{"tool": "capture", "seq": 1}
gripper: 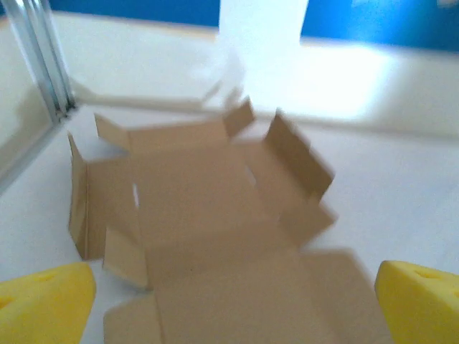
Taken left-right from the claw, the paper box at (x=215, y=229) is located 18 millimetres left.
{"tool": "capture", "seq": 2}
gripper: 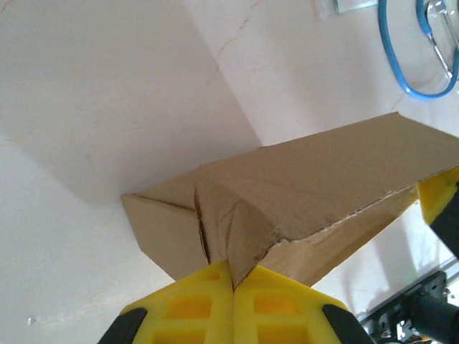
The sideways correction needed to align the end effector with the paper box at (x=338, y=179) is 34 millimetres right.
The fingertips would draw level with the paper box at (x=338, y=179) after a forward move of 14 millimetres.
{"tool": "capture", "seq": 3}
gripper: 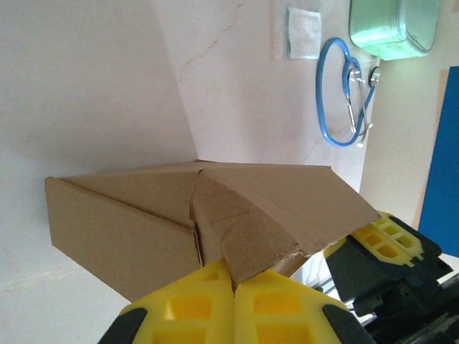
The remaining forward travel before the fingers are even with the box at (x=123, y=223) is 43 millimetres.
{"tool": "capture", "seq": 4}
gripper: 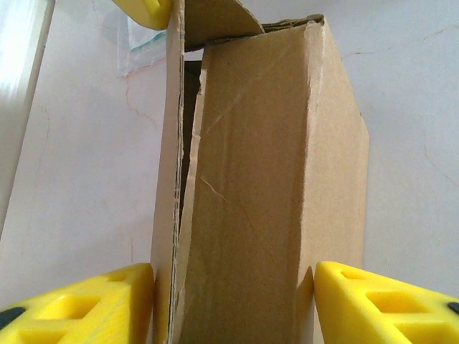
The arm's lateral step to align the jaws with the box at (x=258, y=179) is 8 millimetres right.
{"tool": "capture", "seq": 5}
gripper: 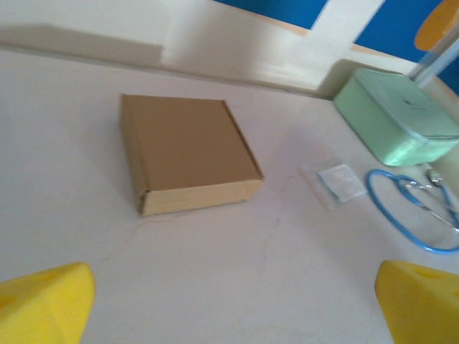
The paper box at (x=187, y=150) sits 263 millimetres from the gripper's fingertips.
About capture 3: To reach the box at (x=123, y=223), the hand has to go left.
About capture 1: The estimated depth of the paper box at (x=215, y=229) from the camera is 306 millimetres.
